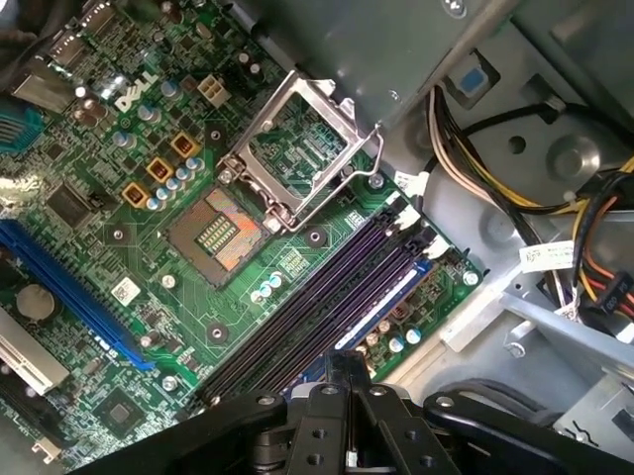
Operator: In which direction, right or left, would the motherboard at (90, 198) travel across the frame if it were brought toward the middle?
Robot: right
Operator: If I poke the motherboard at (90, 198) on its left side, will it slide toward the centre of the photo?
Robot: yes
